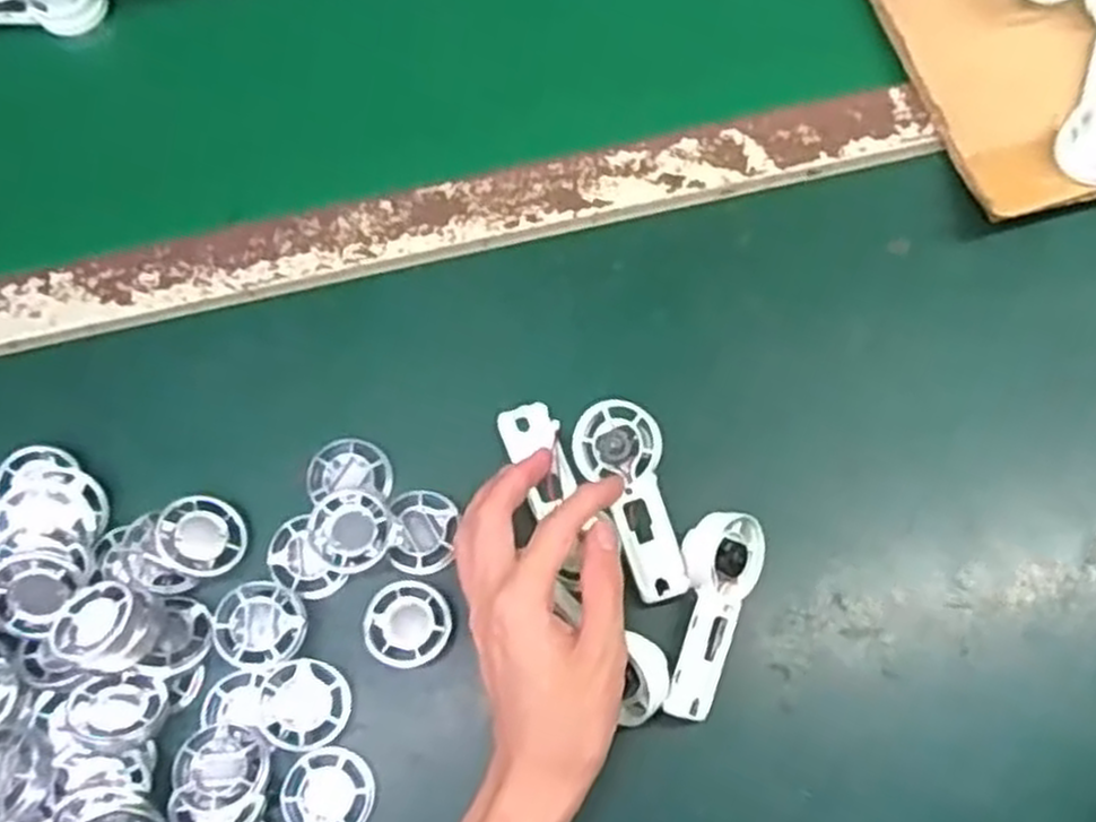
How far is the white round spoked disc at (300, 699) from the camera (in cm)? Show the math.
Edges: (306, 658), (306, 750)
True span ≈ 4.1 cm
Span in the image = 750 − 658 = 92 px
Focal length ≈ 910 px
Distance from the camera = focal length × true span / span in the image = 910 × 4.1 / 92 = 40.6 cm
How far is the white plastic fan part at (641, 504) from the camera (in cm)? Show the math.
Edges: (594, 403), (686, 591)
True span ≈ 9.7 cm
Span in the image = √((686 − 594)² + (591 − 403)²) = 209 px
Distance from the camera = focal length × true span / span in the image = 910 × 9.7 / 209 = 42.2 cm
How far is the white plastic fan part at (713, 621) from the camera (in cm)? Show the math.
Edges: (728, 512), (702, 721)
True span ≈ 9.6 cm
Span in the image = √((728 − 702)² + (721 − 512)²) = 211 px
Distance from the camera = focal length × true span / span in the image = 910 × 9.6 / 211 = 41.4 cm
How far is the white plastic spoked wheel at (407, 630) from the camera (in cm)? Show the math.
Edges: (362, 624), (453, 624)
True span ≈ 4.2 cm
Span in the image = 453 − 362 = 91 px
Distance from the camera = focal length × true span / span in the image = 910 × 4.2 / 91 = 42.0 cm
